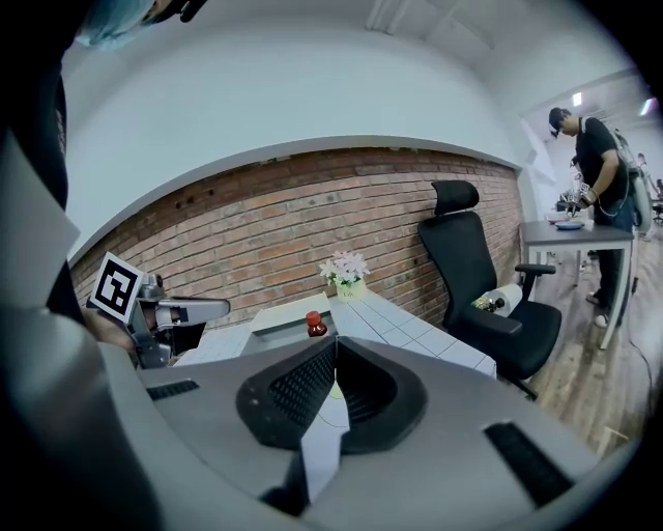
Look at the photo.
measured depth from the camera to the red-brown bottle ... 328 millimeters
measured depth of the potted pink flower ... 558 millimeters
